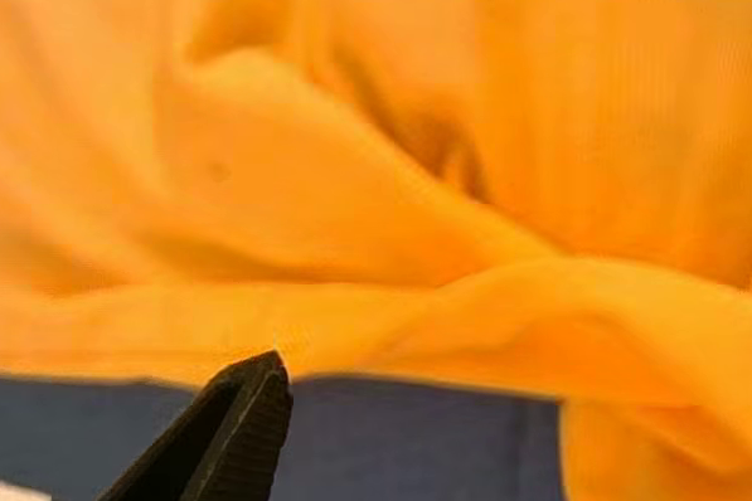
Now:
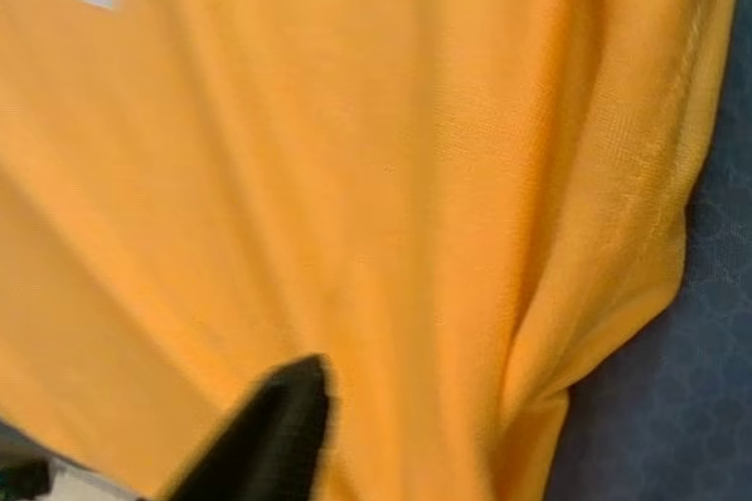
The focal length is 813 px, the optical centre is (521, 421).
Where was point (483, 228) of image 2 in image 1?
out of view
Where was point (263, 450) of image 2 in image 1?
on the gripper
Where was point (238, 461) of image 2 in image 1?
on the gripper
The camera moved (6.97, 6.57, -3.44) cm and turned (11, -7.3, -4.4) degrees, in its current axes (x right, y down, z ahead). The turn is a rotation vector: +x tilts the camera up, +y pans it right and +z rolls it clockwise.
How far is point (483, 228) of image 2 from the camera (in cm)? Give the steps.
Match in image 1: out of view, so can't triangulate
Depth by eye ~ 16.5 cm
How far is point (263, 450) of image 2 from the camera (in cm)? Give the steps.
Match in image 1: it moves with the camera, so can't triangulate
Depth by eye ~ 9.9 cm
